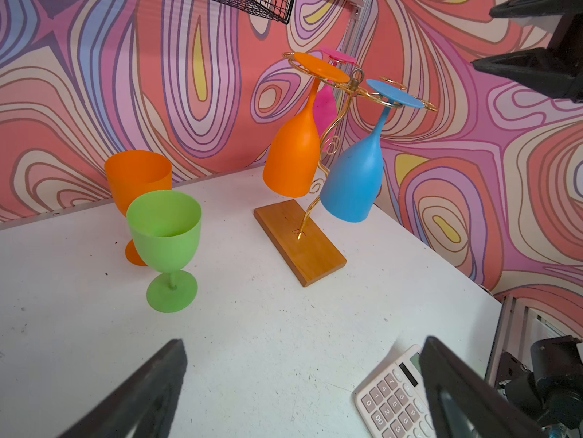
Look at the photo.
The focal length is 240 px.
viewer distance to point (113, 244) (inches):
17.9
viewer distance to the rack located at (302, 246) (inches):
21.1
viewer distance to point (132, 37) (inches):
16.8
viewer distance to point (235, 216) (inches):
23.0
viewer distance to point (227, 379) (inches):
13.7
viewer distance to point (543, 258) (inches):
22.1
